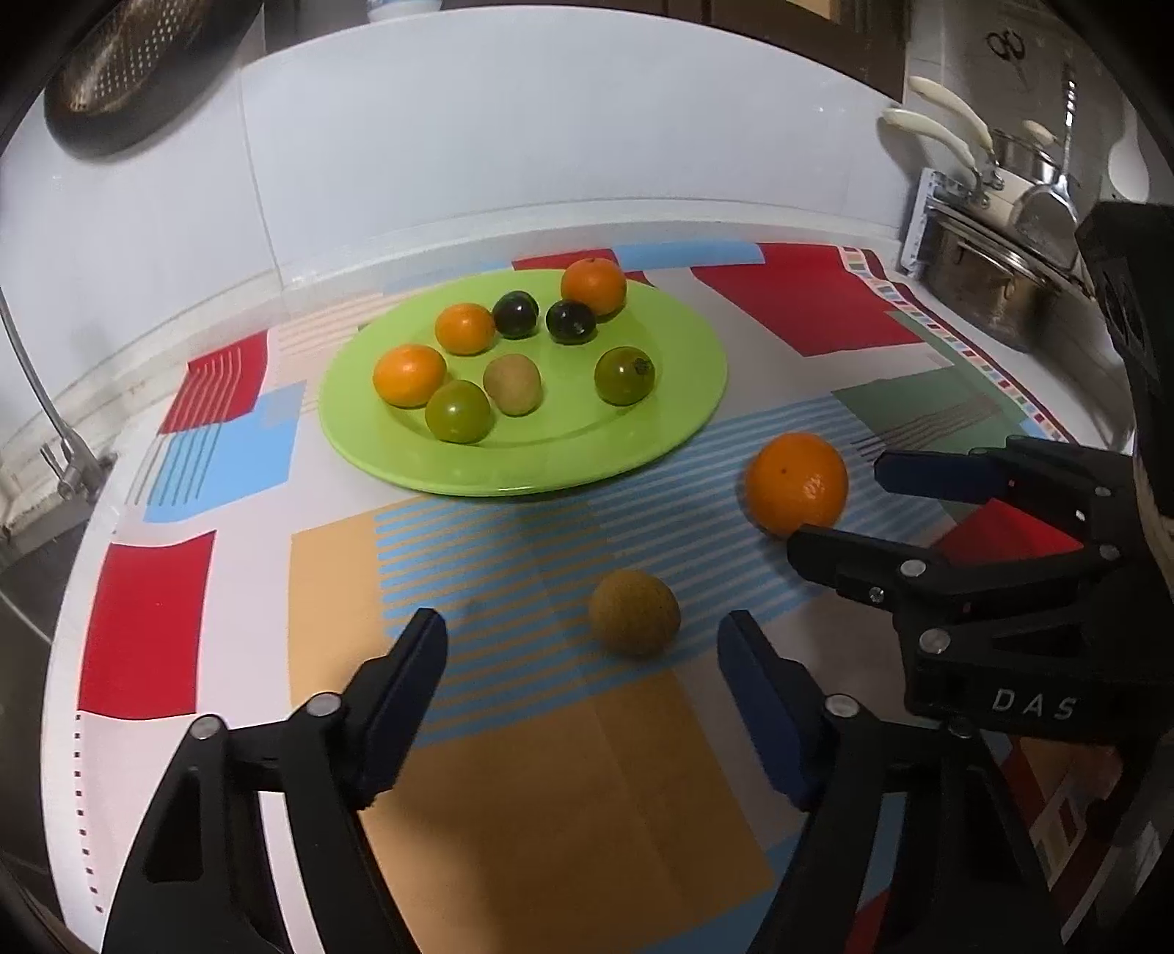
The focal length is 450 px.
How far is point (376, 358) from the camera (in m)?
0.234
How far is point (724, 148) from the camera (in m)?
0.311
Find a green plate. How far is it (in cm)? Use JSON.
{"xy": [683, 412], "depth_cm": 19.2}
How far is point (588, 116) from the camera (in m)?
0.264
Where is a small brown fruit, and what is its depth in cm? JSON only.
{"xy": [633, 611], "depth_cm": 12.5}
